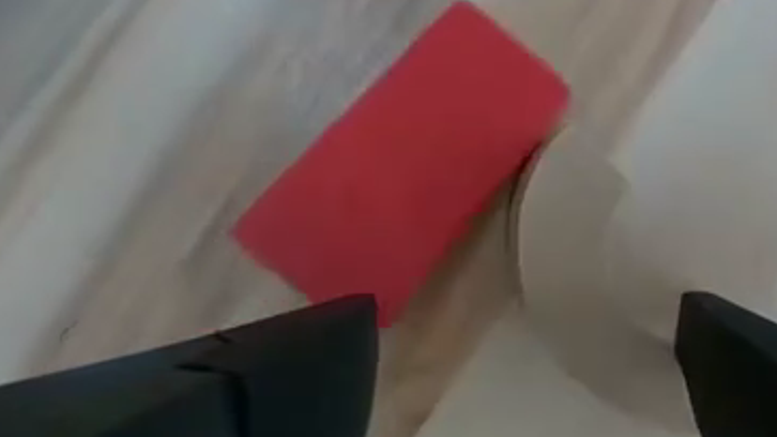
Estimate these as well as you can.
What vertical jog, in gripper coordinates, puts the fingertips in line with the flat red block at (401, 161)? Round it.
2 cm up
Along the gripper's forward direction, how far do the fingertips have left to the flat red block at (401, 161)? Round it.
2 cm
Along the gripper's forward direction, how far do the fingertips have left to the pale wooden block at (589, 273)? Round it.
3 cm
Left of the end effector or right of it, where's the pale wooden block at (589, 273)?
Right
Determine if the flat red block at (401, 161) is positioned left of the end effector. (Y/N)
Y
